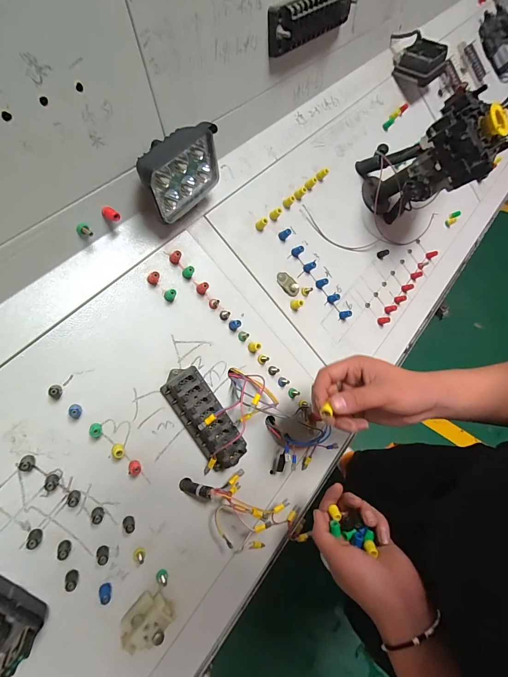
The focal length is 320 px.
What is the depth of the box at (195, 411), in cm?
40.1
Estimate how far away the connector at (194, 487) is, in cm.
39.3
